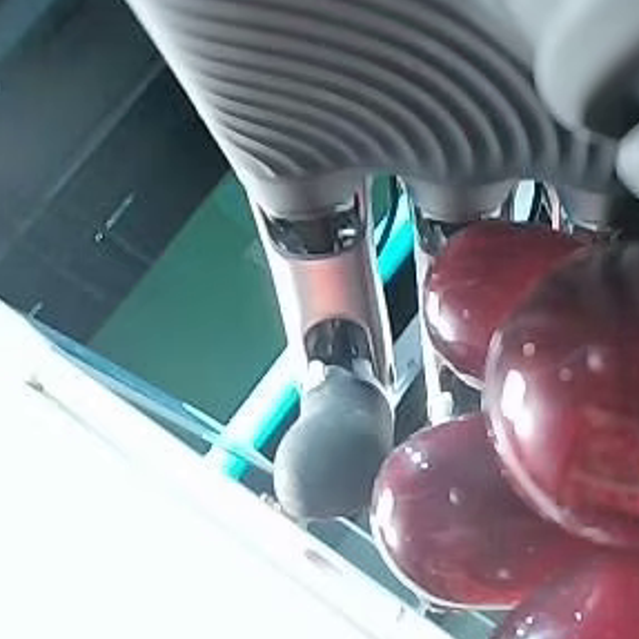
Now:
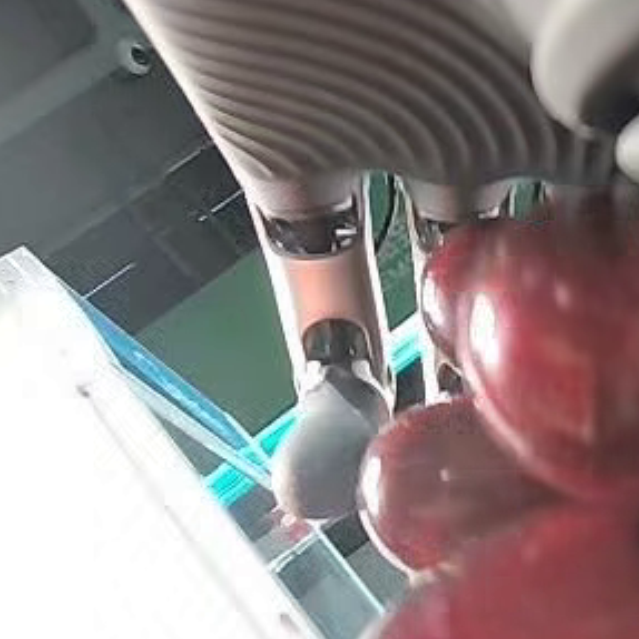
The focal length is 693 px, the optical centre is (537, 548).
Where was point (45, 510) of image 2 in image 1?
[34, 516]
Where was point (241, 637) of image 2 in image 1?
[273, 589]
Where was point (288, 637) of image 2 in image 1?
[319, 572]
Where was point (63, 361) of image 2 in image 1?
[6, 361]
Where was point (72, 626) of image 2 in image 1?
[97, 624]
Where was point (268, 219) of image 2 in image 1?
on the gripper
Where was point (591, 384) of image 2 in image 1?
moved
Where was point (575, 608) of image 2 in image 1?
moved
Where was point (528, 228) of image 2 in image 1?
moved
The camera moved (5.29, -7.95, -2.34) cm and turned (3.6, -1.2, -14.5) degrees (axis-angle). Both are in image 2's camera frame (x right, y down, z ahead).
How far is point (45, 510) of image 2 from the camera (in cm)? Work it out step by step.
Match in image 1: (34, 516)
Lens distortion: small
With the camera's turn undone = (34, 516) rotated by (-3.6, 1.2, 14.5) degrees = (77, 439)
Disparity in y = 439 − 510 = -71 px
Pixels from centre = 439 − 548 = -109 px
Depth = (focal length × move down − pixels from centre × move ahead) / disparity = (693 × (-7.95) − (-109) × (-2.34)) / (-71) = (-5509.35 − 255.06) / (-71) = -5764.41 / (-71) = 81.2 cm
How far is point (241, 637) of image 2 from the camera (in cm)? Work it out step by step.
Match in image 1: (273, 589)
Lens distortion: small
With the camera's turn undone = (273, 589) rotated by (-3.6, 1.2, 14.5) degrees = (281, 567)
Disparity in y = 567 − 637 = -70 px
Pixels from centre = 567 − 548 = 19 px
Depth = (focal length × move down − pixels from centre × move ahead) / disparity = (693 × (-7.95) − 19 × (-2.34)) / (-70) = (-5509.35 − (-44.46)) / (-70) = -5464.89 / (-70) = 78.1 cm
